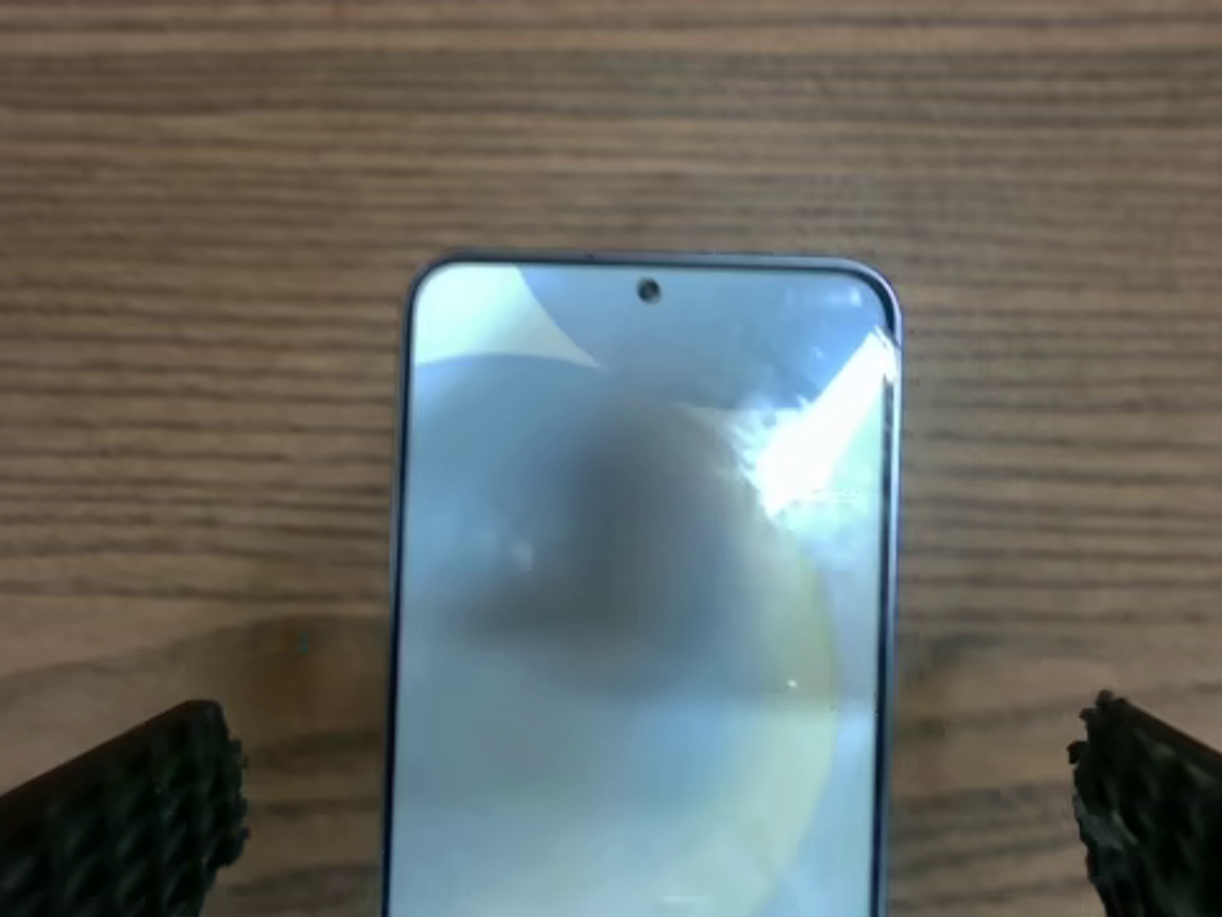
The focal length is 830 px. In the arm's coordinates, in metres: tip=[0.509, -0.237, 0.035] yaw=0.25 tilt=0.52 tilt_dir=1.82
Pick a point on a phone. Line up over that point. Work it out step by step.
Phone: pixel (642, 551)
Where the gripper would land: (629, 703)
Gap right in the image: about 0.002 m
Gap up in the image: about 0.022 m
Image right, in the arm's axes = (cos(yaw), sin(yaw)) = (cos(0.25), sin(0.25)) = (0.969, 0.247)
Image up, in the arm's axes = (-sin(yaw), cos(yaw)) = (-0.247, 0.969)
Move = gap right * image right + gap up * image up = 0.002 * (0.969, 0.247) + 0.022 * (-0.247, 0.969) = (-0.003, 0.022) m
Target = tip + move = (0.509, -0.237) + (-0.003, 0.022) = (0.506, -0.215) m
Distance to move = sqrt((-0.003)^2 + 0.022^2) = 0.022 m
Lined up to begin with (within 0.02 m)? 0.022 >= 0.02, so no
